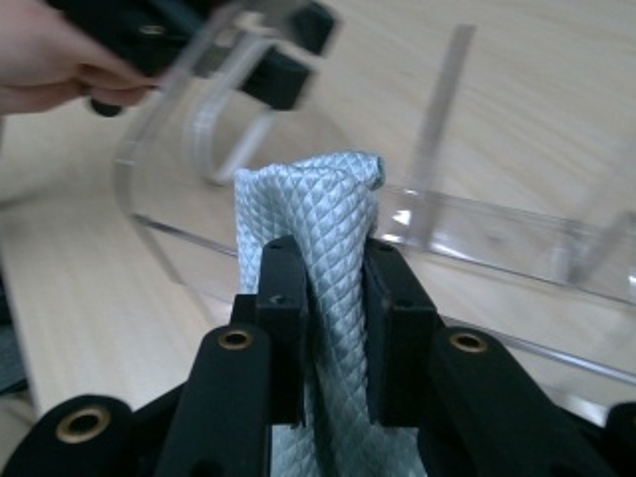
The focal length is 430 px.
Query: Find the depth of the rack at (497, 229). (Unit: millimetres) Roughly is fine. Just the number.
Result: 272
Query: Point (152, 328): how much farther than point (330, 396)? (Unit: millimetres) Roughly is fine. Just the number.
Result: 161
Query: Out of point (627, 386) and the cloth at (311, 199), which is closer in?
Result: cloth at (311, 199)
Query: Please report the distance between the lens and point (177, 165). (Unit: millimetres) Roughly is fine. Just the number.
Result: 326
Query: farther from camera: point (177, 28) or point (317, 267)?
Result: point (177, 28)
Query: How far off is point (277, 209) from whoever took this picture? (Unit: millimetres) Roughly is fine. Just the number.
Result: 105
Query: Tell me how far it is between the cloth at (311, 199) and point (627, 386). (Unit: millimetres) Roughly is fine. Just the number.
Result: 205
